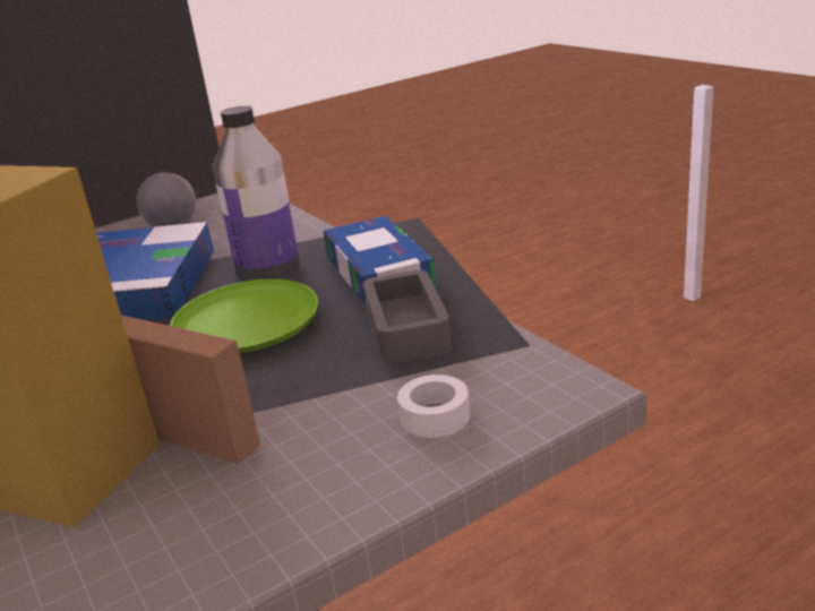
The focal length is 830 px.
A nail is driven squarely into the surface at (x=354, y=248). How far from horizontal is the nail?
90 deg
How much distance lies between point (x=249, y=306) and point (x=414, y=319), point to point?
166 mm
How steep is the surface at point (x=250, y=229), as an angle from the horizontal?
90 deg
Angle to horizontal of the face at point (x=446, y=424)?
90 deg
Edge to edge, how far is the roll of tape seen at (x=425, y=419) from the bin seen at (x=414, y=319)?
56 mm
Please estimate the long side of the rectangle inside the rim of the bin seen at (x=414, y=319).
86 mm
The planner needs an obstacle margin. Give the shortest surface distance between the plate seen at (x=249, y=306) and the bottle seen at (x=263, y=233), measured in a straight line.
22 mm
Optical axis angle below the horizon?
27 deg
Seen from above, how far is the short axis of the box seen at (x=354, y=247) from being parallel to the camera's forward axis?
69 deg
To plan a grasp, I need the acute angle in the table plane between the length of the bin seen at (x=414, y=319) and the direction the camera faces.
7 deg
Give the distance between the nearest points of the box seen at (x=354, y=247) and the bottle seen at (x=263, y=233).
28 mm
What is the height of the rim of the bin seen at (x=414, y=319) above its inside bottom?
20 mm
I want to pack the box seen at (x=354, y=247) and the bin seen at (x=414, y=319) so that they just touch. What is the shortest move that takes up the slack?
3 mm
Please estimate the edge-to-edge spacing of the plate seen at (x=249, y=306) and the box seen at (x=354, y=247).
38 mm
